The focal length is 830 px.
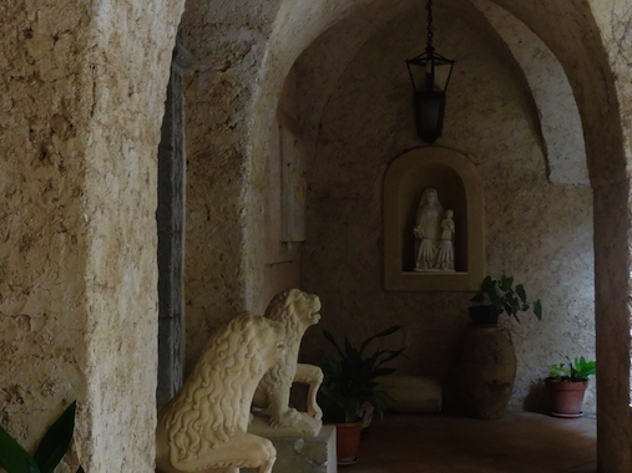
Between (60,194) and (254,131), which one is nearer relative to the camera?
(60,194)

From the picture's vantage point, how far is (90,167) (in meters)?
2.13

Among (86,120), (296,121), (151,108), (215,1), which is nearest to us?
(86,120)

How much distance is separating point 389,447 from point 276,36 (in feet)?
10.7

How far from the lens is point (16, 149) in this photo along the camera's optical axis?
215 cm

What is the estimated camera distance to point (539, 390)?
7782mm

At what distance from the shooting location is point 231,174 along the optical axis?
4.78 m

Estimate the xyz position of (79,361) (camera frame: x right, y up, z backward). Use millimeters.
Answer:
(-597, -314, -2152)

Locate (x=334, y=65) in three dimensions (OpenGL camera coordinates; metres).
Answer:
(0.17, 1.56, -7.52)

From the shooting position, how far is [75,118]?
212cm

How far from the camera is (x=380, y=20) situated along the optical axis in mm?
7427

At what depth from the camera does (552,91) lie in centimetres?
744

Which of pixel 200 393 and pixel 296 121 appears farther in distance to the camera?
pixel 296 121

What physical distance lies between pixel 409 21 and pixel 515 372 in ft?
11.1

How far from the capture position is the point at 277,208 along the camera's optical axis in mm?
6163

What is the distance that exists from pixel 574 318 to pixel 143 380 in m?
5.96

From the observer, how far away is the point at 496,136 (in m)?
7.83

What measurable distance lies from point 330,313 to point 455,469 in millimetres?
2627

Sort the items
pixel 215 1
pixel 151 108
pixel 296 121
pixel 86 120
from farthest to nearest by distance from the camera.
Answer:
pixel 296 121 > pixel 215 1 > pixel 151 108 > pixel 86 120

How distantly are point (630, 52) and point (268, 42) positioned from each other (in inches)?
78.8

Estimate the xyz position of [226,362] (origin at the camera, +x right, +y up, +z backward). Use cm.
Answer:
(-30, -42, -285)

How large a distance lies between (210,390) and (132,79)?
109 cm

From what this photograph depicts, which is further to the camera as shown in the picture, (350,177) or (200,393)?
(350,177)
